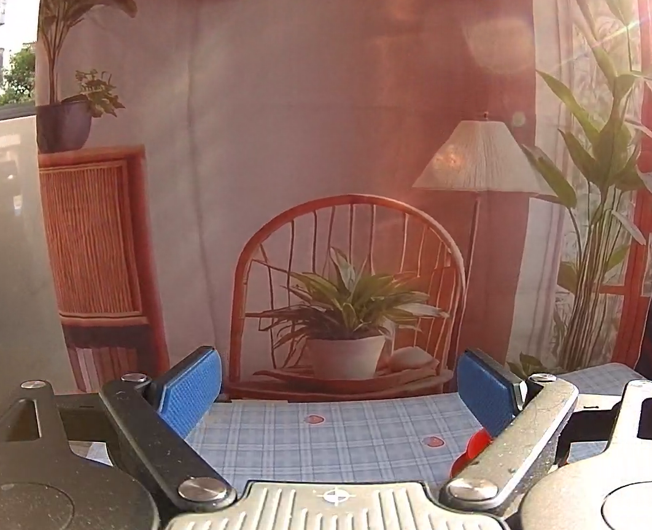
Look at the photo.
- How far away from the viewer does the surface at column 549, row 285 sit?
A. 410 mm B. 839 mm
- B
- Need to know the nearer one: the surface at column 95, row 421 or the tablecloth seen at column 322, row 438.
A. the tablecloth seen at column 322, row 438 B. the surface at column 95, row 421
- B
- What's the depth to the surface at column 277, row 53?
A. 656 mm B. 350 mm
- A
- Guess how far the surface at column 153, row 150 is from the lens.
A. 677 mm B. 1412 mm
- A
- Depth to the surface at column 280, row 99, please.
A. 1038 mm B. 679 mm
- B
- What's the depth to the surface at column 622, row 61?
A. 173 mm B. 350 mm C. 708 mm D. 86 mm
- C
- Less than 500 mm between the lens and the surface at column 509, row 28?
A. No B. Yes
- A
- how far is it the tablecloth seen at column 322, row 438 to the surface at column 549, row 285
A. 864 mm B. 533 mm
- B
